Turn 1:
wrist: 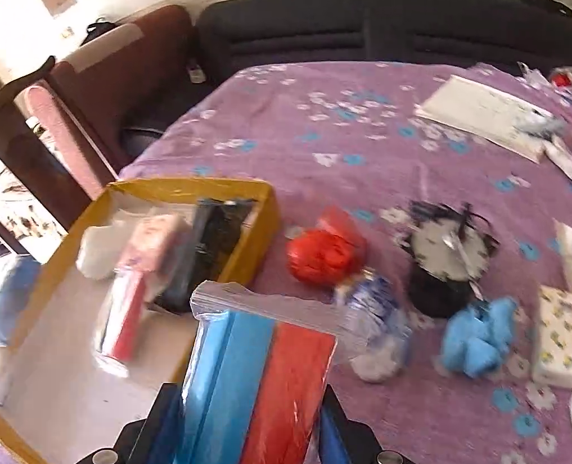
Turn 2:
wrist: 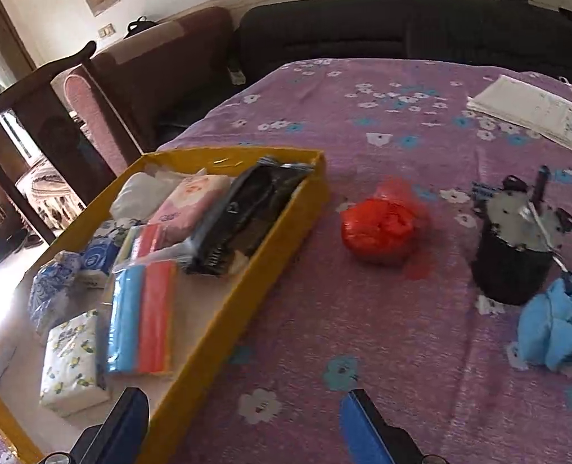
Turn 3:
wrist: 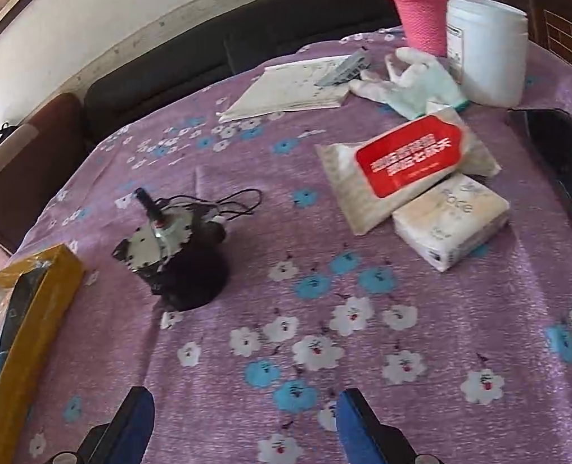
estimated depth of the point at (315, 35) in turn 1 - 135.9 centimeters
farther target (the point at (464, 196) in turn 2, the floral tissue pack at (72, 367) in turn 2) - The point at (464, 196) in turn 2
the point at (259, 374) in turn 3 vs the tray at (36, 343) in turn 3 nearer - The point at (259, 374) in turn 3
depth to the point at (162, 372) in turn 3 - 20.3 centimeters
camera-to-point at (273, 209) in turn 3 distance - 28.6 centimeters
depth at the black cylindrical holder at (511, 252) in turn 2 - 17.2 centimeters
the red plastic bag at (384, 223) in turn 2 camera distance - 23.0 centimeters
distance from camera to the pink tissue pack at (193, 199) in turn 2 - 31.1 centimeters
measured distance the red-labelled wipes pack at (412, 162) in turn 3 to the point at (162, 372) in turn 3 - 22.2 centimeters
